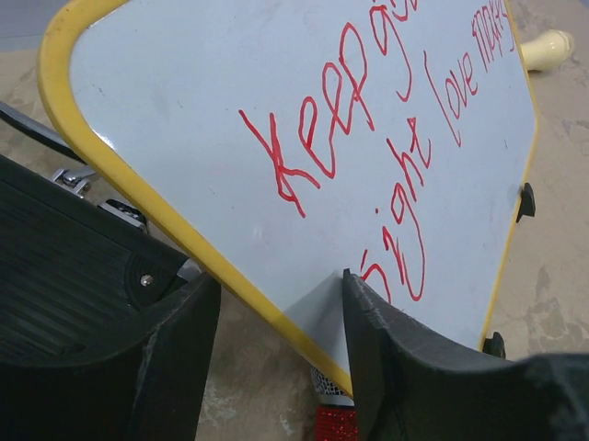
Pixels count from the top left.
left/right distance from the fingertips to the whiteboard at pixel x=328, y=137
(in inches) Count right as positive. 0.8
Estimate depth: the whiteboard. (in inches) 5.8
